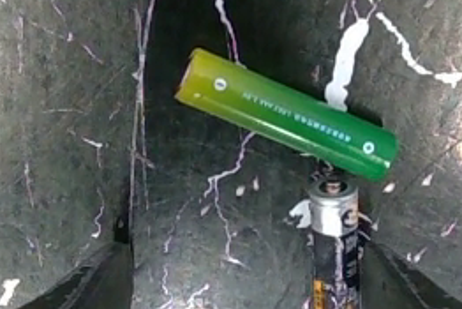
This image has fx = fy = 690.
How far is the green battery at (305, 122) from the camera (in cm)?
13.2
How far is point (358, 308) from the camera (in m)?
0.158
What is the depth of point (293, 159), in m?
0.143
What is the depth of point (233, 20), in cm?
12.8
